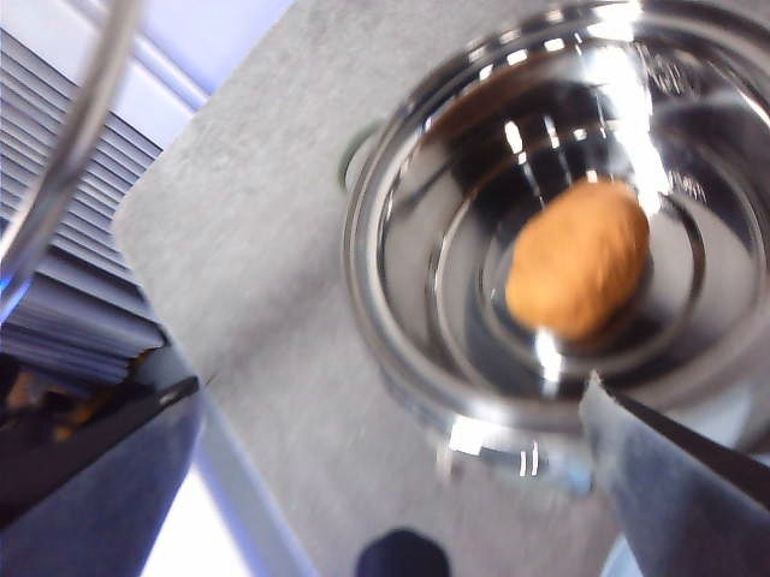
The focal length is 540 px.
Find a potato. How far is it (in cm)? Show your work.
Position in the image: (580, 259)
Opposite edges: (520, 322), (635, 198)
Apparent size = sqrt((635 - 520)^2 + (322 - 198)^2) = 169 px
True size ≈ 8.9 cm
Distance = focal length * true size / apparent size = 540 * 8.9 / 169 = 28.4 cm
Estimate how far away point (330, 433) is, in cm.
42.4
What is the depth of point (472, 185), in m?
0.372
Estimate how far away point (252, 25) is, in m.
1.281
